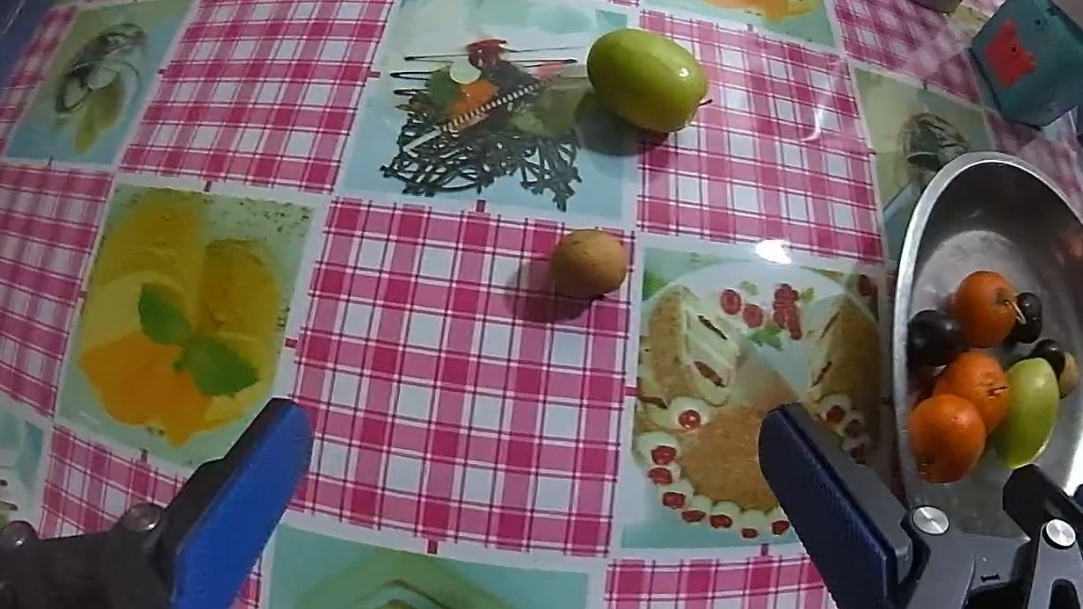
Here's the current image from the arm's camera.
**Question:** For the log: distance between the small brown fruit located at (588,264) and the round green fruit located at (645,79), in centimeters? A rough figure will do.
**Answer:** 8 cm

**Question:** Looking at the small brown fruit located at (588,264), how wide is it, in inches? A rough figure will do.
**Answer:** 1 in

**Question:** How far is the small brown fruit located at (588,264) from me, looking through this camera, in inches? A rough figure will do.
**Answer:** 7 in

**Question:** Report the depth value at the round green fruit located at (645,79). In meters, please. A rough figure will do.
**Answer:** 0.20 m

